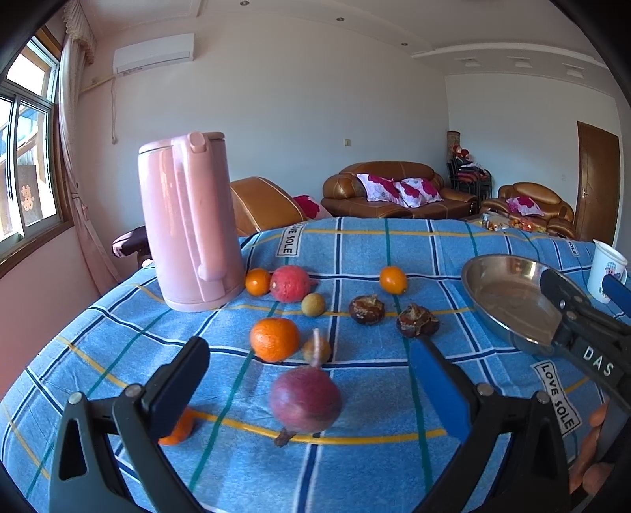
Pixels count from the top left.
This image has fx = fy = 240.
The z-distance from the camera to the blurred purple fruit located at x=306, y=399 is 13 cm.
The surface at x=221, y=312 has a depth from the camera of 30 cm.
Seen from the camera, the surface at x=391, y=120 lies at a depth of 280 cm.
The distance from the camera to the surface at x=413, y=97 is 284 cm.
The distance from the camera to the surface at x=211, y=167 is 20 cm.
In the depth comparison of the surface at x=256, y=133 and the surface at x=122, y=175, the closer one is the surface at x=122, y=175.
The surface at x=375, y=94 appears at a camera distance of 255 cm.
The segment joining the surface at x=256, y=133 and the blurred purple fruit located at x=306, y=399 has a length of 252 cm.
